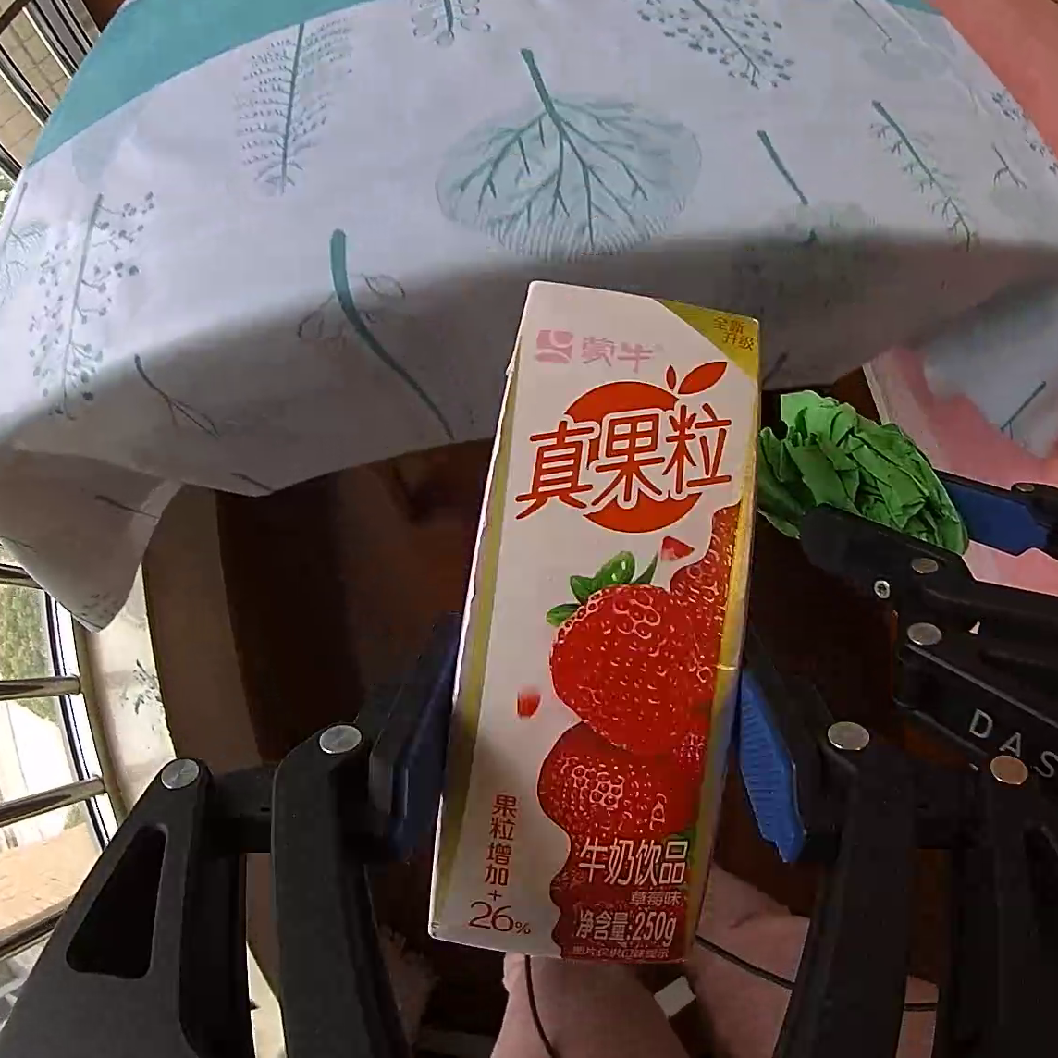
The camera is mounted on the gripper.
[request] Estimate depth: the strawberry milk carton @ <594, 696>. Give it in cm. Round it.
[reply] 9
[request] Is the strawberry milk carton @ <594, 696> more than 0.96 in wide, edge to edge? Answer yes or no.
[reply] Yes
